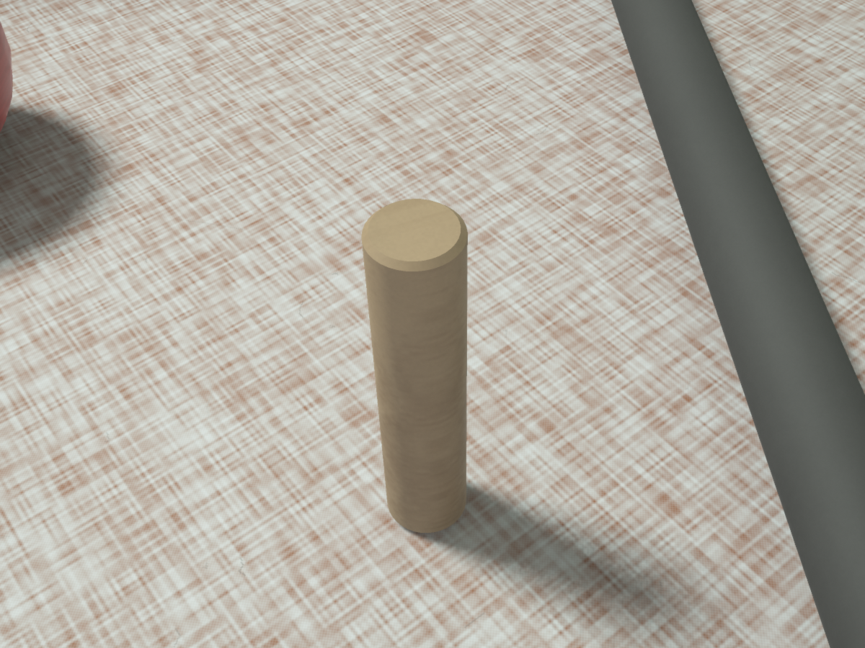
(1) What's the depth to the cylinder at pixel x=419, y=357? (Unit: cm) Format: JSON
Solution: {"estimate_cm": 18.7}
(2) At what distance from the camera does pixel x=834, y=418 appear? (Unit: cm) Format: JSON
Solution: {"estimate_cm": 22.1}
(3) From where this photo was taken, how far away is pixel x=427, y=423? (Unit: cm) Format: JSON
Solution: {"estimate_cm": 20.2}
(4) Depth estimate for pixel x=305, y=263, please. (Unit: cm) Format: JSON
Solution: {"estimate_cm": 29.3}
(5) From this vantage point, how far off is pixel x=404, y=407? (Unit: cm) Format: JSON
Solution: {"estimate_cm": 19.9}
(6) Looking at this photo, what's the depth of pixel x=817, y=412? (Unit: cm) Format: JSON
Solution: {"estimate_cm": 22.3}
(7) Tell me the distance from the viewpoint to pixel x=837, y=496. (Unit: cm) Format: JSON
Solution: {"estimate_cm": 20.9}
